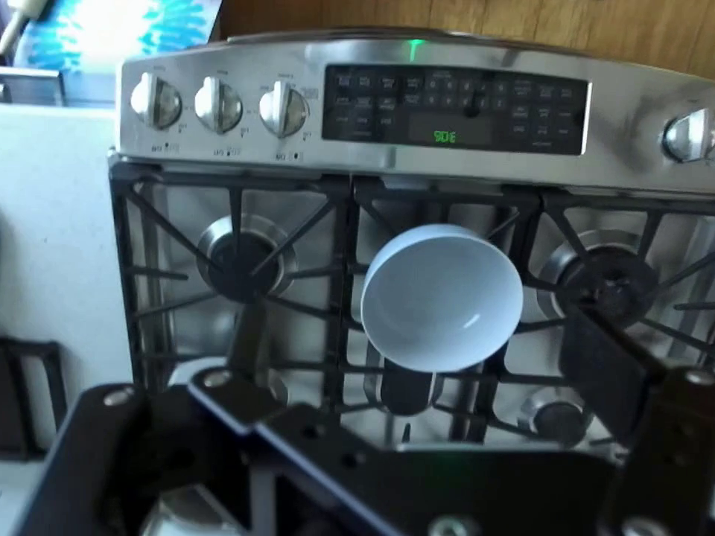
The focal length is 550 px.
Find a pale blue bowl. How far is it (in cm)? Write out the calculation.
Location: (442, 301)
Endpoints: (360, 298), (523, 298)
Span in the image = 523 − 360 = 163 px
Physical span ≈ 16.9 cm
Distance from the camera = focal length × physical span / span in the image = 550 × 16.9 / 163 = 57.0 cm
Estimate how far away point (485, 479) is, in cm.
9.0
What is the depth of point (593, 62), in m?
0.565
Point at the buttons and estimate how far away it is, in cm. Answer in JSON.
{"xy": [522, 112], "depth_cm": 57.8}
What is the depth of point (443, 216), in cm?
59.8
